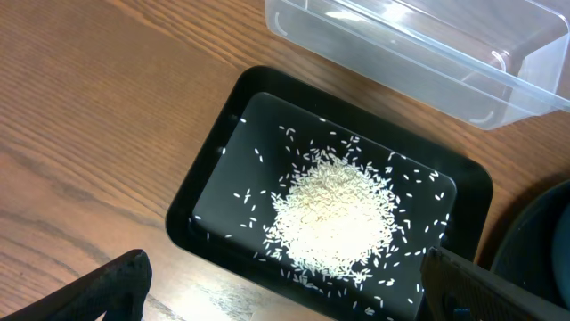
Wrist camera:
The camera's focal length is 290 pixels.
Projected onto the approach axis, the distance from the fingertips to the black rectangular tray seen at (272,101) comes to 10 in.
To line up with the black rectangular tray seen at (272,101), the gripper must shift left.
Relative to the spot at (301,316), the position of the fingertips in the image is higher.
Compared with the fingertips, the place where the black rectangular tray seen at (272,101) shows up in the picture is higher.
